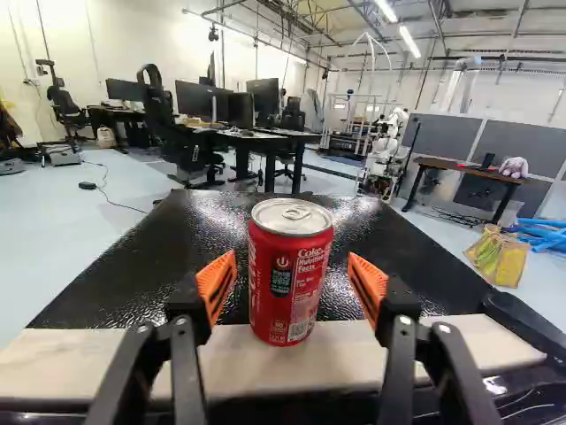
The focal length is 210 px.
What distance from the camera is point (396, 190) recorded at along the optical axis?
3122 mm

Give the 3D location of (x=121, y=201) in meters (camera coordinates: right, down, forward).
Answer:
(-1.749, -0.205, 2.164)

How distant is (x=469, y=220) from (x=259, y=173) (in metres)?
3.019

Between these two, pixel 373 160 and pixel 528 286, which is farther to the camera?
pixel 373 160

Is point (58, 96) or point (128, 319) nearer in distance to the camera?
point (128, 319)

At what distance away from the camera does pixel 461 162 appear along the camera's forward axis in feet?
9.035

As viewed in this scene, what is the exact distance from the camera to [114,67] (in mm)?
4244

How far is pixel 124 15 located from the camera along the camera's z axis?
12.943 feet

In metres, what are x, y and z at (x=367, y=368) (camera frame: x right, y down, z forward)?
(0.058, 0.111, 0.158)

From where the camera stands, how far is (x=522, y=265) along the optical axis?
4.925 ft

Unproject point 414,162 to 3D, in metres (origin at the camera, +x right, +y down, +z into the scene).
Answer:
(1.606, -0.766, 2.743)

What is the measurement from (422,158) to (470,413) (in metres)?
3.288

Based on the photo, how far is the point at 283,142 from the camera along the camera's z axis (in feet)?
5.619

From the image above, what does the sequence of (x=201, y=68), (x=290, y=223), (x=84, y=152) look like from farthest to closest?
(x=201, y=68)
(x=84, y=152)
(x=290, y=223)

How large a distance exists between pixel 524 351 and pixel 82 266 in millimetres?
1861

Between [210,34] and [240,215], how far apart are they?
231.03 inches

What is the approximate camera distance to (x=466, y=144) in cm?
269.7

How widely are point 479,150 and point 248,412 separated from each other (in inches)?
142.78

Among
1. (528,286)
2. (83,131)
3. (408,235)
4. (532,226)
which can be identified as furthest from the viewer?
(83,131)

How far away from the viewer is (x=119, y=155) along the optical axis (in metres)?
3.943

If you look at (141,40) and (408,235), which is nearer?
(408,235)

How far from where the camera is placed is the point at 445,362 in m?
0.101

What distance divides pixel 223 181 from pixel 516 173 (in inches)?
134.29
